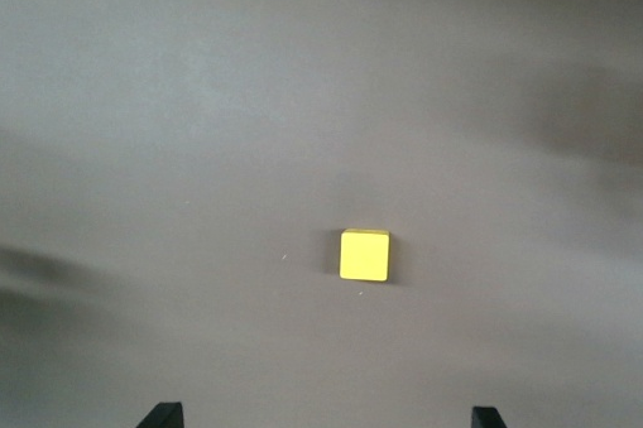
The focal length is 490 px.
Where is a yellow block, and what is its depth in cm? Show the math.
Position in the image: (364, 255)
Opposite edges: (363, 281), (366, 230)
Apparent size = √((366 - 363)² + (281 - 230)²) = 51 px
Physical size ≈ 5.4 cm
Distance from the camera = focal length · physical size / apparent size = 490 · 5.4 / 51 = 51.9 cm
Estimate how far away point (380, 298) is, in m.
0.572
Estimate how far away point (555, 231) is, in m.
0.551
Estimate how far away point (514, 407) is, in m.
0.576
